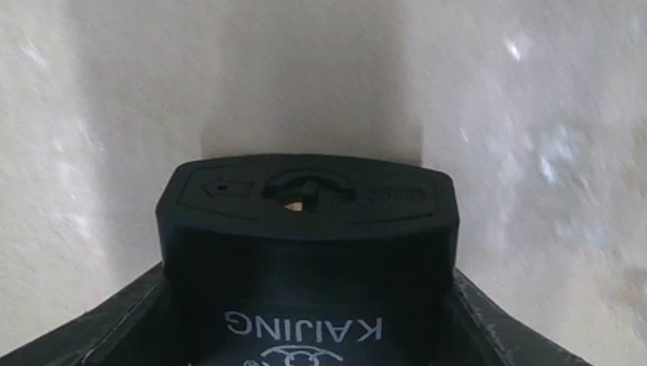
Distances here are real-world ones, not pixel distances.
The distance separating point <209, 261> and point <559, 52> is roughly 82 millimetres.
The distance separating point <294, 104> and point <538, 279> is roughly 75 millimetres.
The distance separating point <135, 183> and point <95, 270> is roughly 27 millimetres.
Of point <209, 261> and point <95, 270>, the camera is closer to point <209, 261>.
Point <294, 104> is at a depth of 134 millimetres.
Point <559, 52> sits 129 millimetres from the camera.
The extra depth of point <538, 279> over point <306, 318> is 36 millimetres.
